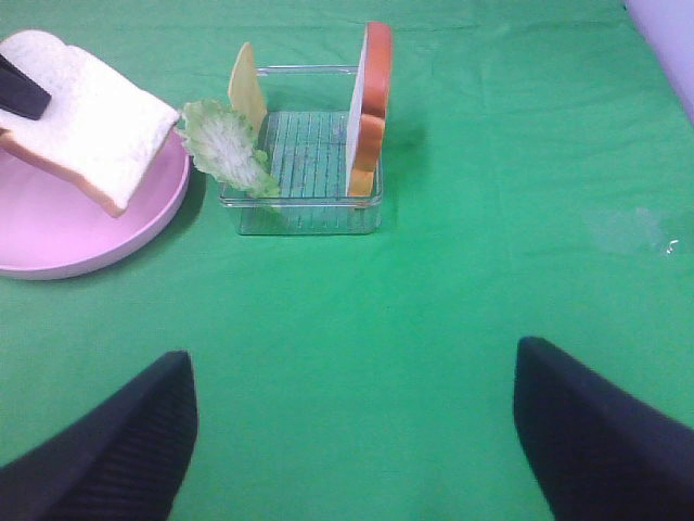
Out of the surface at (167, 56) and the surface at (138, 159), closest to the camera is the surface at (138, 159).
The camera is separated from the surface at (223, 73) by 62.0 cm.
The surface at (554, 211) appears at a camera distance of 47.0 cm.
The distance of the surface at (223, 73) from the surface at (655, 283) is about 48.2 cm.
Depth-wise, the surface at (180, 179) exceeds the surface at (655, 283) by 7.1 cm.
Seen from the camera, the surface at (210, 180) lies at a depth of 50.6 cm.
